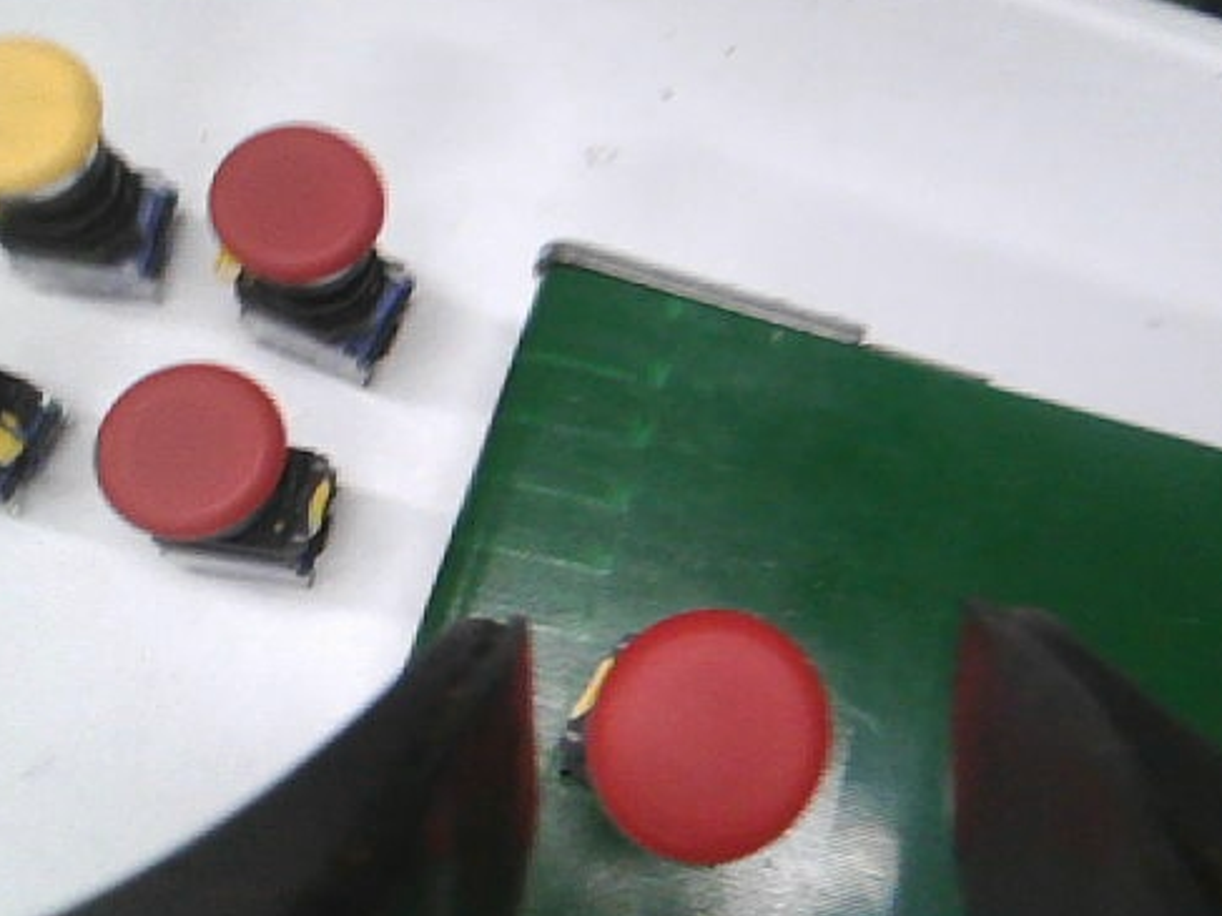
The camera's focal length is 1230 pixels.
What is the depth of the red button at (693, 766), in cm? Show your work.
Real size ≈ 3.7 cm
Edges: (652, 849), (765, 623)
Size in pixels = √((765 - 652)² + (849 - 623)²) = 253 px
Distance = focal length × real size / size in pixels = 1230 × 3.7 / 253 = 18.0 cm
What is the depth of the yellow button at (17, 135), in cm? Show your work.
Real size ≈ 3.6 cm
Edges: (17, 38), (17, 191)
Size in pixels = 191 - 38 = 153 px
Distance = focal length × real size / size in pixels = 1230 × 3.6 / 153 = 28.9 cm
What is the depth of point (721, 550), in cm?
27.5
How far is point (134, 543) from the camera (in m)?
0.323
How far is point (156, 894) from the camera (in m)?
0.070
